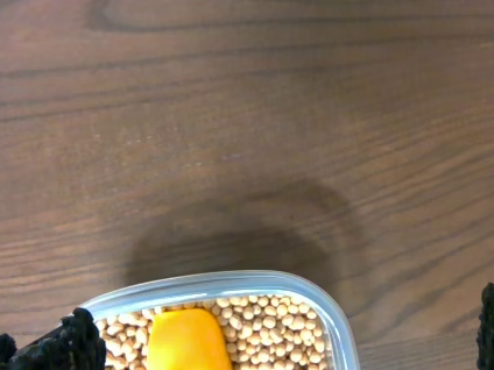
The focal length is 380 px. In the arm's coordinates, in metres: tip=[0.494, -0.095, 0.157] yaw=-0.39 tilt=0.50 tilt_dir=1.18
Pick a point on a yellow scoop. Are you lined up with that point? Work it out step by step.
Yellow scoop: pixel (190, 369)
Going straight down, the gripper lands at: (279, 285)
Error right in the image ≈ -0.042 m
Error up in the image ≈ -0.039 m
Image right, in the arm's axes = (cos(yaw), sin(yaw)) = (cos(-0.39), sin(-0.39)) = (0.925, -0.380)
Image up, in the arm's axes = (-sin(yaw), cos(yaw)) = (0.380, 0.925)
Move = error right × image right + error up × image up = -0.042 × (0.925, -0.380) + (-0.039) × (0.380, 0.925) = (-0.054, -0.020) m
New position = tip + move = (0.494, -0.095) + (-0.054, -0.020) = (0.440, -0.115) m
Distance to move = √((-0.054)² + (-0.020)²) = 0.058 m
Lined up (within 0.02 m)? 0.058 ≥ 0.02, so no
